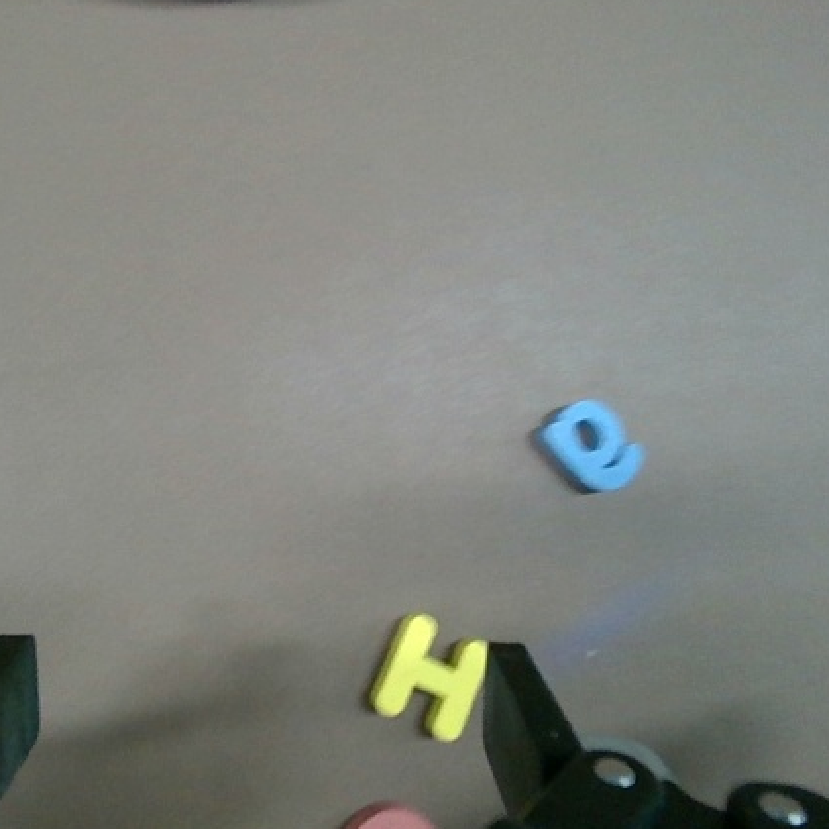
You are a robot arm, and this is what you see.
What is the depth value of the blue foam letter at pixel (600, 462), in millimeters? 257 millimeters.
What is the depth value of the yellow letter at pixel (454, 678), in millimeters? 238 millimeters.
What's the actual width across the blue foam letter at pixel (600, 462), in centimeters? Somewhere near 3.4 centimeters.
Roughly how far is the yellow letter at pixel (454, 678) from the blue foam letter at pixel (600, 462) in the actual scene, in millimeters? It comes to 86 millimeters.
